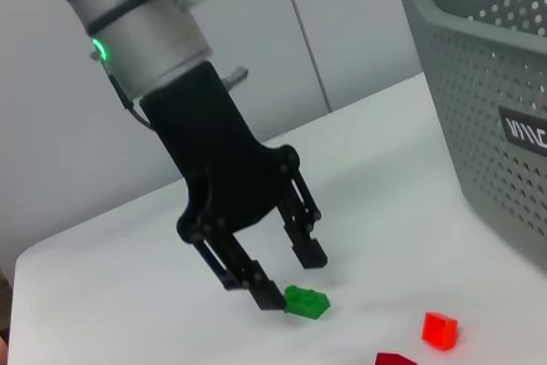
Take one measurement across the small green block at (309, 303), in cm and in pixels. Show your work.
Physical size ≈ 3.0 cm
Edges: (284, 297), (328, 308)
Size in pixels = √((328 − 284)² + (308 − 297)²) = 45 px
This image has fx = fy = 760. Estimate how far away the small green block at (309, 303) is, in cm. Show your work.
Depth = focal length × physical size ÷ size in pixels = 760 × 3.0 ÷ 45 = 50.7 cm
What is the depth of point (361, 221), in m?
0.59
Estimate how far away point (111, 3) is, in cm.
41.8
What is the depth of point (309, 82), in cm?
85.4
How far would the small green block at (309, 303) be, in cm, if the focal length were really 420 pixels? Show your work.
Depth = focal length × physical size ÷ size in pixels = 420 × 3.0 ÷ 45 = 28.0 cm
